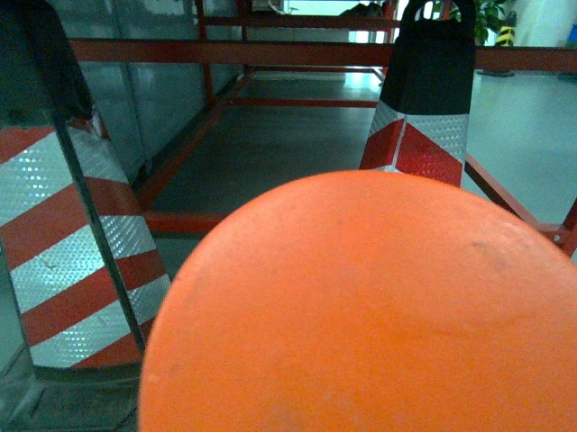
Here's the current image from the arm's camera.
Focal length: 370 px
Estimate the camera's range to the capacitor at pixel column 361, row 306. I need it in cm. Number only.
7
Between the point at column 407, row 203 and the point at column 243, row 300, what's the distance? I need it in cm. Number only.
4
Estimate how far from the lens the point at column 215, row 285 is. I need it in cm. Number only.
7
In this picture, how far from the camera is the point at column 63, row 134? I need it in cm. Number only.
46
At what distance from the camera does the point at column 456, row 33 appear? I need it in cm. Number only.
46
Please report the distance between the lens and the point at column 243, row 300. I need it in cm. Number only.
7
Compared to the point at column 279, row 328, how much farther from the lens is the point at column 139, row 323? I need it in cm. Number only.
54
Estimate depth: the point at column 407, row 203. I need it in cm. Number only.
8
